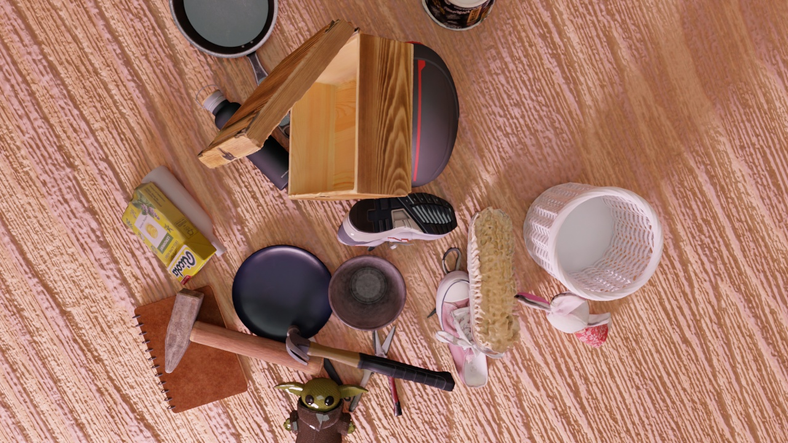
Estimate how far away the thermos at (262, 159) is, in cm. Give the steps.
Opposite edges: (205, 98), (288, 182)
Physical size across the view ≈ 21.7 cm
Size in the image = sqrt((288 - 205)^2 + (182 - 98)^2) = 118 px
Focal length ≈ 560 px
Distance = focal length * physical size / size in the image = 560 * 21.7 / 118 = 103.0 cm
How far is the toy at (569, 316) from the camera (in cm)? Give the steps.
Opposite edges: (518, 292), (607, 337)
Physical size across the view ≈ 18.9 cm
Size in the image = sqrt((607 - 518)^2 + (337 - 292)^2) = 100 px
Distance = focal length * physical size / size in the image = 560 * 18.9 / 100 = 105.8 cm
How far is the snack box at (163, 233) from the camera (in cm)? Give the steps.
Opposite edges: (132, 193), (201, 268)
Physical size across the view ≈ 18.7 cm
Size in the image = sqrt((201 - 132)^2 + (268 - 193)^2) = 102 px
Distance = focal length * physical size / size in the image = 560 * 18.7 / 102 = 102.7 cm
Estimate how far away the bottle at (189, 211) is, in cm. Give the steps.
Opposite edges: (147, 174), (226, 250)
Physical size across the view ≈ 20.7 cm
Size in the image = sqrt((226 - 147)^2 + (250 - 174)^2) = 110 px
Distance = focal length * physical size / size in the image = 560 * 20.7 / 110 = 105.4 cm
